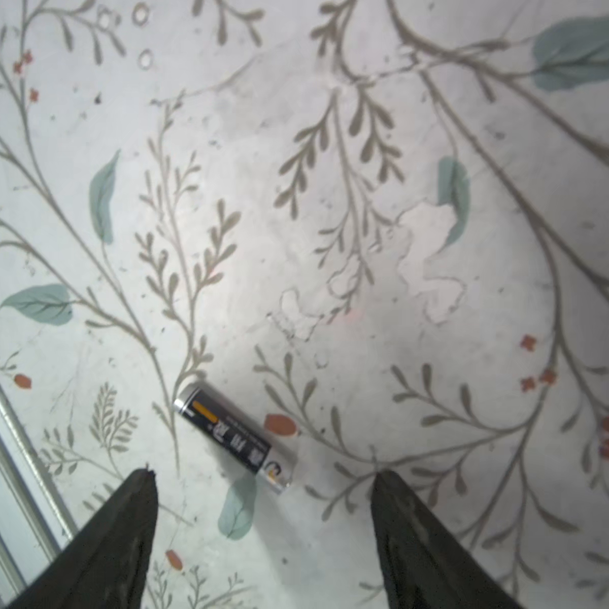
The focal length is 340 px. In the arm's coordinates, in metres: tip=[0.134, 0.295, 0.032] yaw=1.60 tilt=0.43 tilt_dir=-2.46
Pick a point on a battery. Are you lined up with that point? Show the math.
Battery: at (202, 404)
Where the gripper would land: (275, 454)
Error right in the picture ≈ -0.025 m
Error up in the picture ≈ 0.014 m
Picture right, in the arm's axes = (cos(yaw), sin(yaw)) = (cos(1.60), sin(1.60)) = (-0.029, 1.000)
Picture up, in the arm's axes = (-sin(yaw), cos(yaw)) = (-1.000, -0.029)
Move = error right × picture right + error up × picture up = -0.025 × (-0.029, 1.000) + 0.014 × (-1.000, -0.029) = (-0.013, -0.025) m
New position = tip + move = (0.134, 0.295) + (-0.013, -0.025) = (0.121, 0.270) m
Distance to move = √((-0.013)² + (-0.025)²) = 0.028 m
Lined up (within 0.02 m)? 0.028 ≥ 0.02, so no
